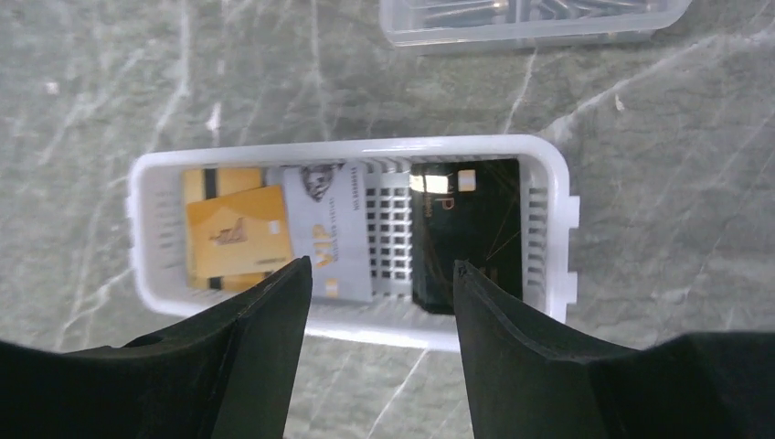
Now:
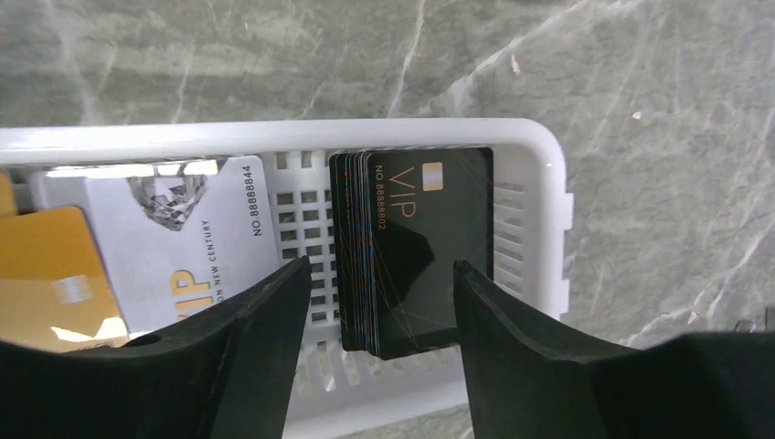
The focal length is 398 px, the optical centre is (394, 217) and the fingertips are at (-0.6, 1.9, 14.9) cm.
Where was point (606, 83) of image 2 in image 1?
[741, 116]
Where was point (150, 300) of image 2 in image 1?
[303, 239]
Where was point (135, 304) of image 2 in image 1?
[297, 239]
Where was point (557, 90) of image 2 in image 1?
[670, 124]
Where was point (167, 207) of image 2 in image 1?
[315, 188]
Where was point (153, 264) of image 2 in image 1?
[307, 219]
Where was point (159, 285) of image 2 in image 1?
[308, 231]
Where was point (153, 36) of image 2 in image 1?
[360, 99]
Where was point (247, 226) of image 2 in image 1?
[351, 203]
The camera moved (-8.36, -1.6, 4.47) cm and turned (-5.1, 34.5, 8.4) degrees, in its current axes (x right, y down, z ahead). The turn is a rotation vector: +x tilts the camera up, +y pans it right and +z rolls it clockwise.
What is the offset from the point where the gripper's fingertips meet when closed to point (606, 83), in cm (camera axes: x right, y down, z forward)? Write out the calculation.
Same point in image 1: (741, 116)
Lens distortion: small
Corrected for the turn = (741, 116) rotated by (5.1, -34.5, -8.4) degrees = (429, 82)
Parallax in x = 429 − 606 = -177 px
Pixels from centre = 429 − 394 = 35 px
Depth = (focal length × move right − pixels from centre × move ahead) ÷ parallax = (398 × (-8.36) − 35 × 4.47) ÷ (-177) = (-3327.28 − 156.45) ÷ (-177) = -3483.73 ÷ (-177) = 19.7 cm
Right of the camera = (x − centre x) × depth ÷ focal length = (606 − 394) × 19.7 ÷ 398 = 10.5 cm
Down from the camera = (y − centre y) × depth ÷ focal length = (83 − 217) × 19.7 ÷ 398 = -6.6 cm
Offset = (right, down, depth) − fingertips = (10.5, -6.6, 19.7) − (-0.6, 1.9, 14.9) = (11.1, -8.5, 4.8) cm
Between the fingers? no
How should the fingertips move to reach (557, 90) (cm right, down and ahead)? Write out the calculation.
Same point in image 1: (670, 124)
Lens distortion: small
Corrected for the turn = (670, 124) rotated by (5.1, -34.5, -8.4) degrees = (383, 87)
Parallax in x = 383 − 557 = -174 px
Pixels from centre = 383 − 394 = -11 px
Depth = (focal length × move right − pixels from centre × move ahead) ÷ parallax = (398 × (-8.36) − (-11) × 4.47) ÷ (-174) = (-3327.28 − (-49.17)) ÷ (-174) = -3278.11 ÷ (-174) = 18.8 cm
Right of the camera = (x − centre x) × depth ÷ focal length = (557 − 394) × 18.8 ÷ 398 = 7.7 cm
Down from the camera = (y − centre y) × depth ÷ focal length = (90 − 217) × 18.8 ÷ 398 = -6.0 cm
Offset = (right, down, depth) − fingertips = (7.7, -6.0, 18.8) − (-0.6, 1.9, 14.9) = (8.3, -7.9, 3.9) cm
Between the fingers? no
